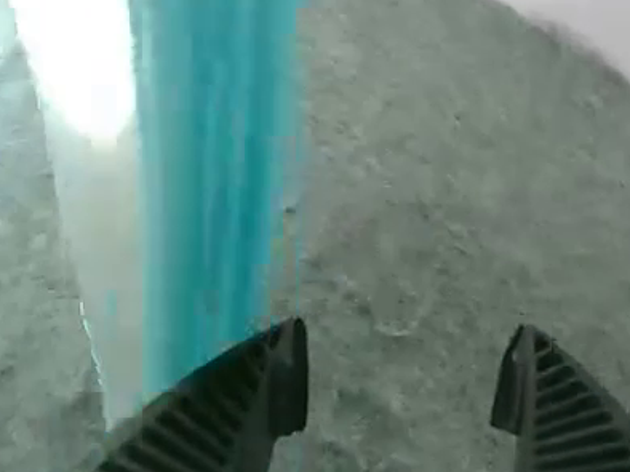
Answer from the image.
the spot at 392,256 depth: 35.1cm
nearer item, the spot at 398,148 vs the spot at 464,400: The spot at 464,400
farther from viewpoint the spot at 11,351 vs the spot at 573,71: The spot at 573,71
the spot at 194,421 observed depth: 10.5cm
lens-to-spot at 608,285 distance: 35.4cm
